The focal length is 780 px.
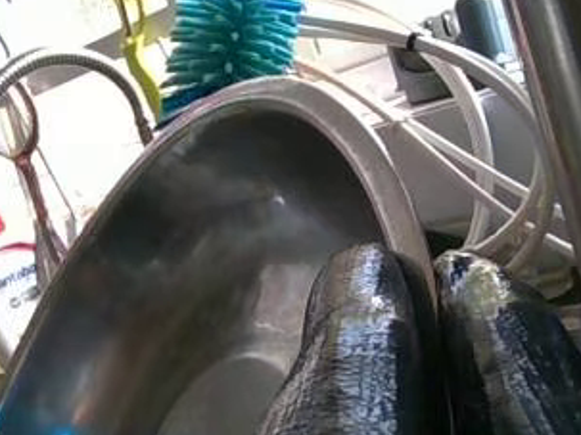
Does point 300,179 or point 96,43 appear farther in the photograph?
point 96,43

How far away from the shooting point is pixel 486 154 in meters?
0.464

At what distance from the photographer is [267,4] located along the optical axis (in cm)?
34.8

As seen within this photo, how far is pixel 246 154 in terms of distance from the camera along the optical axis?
18.2 centimetres

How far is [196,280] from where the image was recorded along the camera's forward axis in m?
0.217

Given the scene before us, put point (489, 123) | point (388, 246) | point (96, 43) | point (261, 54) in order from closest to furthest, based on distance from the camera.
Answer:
point (388, 246), point (261, 54), point (489, 123), point (96, 43)

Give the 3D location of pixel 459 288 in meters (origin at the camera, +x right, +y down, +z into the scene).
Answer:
(0.020, 0.008, 0.088)

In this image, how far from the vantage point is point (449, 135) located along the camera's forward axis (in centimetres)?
48.5

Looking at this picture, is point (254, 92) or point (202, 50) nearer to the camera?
point (254, 92)

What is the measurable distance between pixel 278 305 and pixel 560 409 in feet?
0.422

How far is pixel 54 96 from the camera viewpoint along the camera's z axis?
2.272 feet

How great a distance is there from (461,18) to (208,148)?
1.132ft

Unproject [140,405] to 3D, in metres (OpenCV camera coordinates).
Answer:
(-0.044, 0.056, 0.230)

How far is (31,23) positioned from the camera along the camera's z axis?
68.9 centimetres

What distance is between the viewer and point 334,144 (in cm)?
14.1

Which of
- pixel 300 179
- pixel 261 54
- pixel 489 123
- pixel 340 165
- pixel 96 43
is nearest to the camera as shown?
pixel 340 165

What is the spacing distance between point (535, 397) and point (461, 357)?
1.3 centimetres

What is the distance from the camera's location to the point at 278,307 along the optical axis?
0.190 meters

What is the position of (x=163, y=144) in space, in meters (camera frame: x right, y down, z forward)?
(-0.032, -0.019, 0.198)

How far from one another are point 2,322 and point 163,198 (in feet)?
1.780

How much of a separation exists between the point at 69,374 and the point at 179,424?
0.043 metres

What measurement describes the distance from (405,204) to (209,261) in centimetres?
10.4

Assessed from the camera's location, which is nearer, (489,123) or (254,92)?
(254,92)
